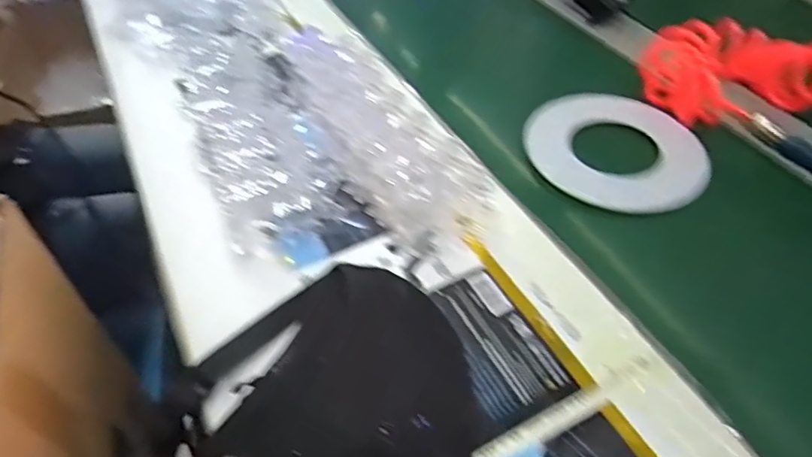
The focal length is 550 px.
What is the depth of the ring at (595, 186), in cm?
63.5
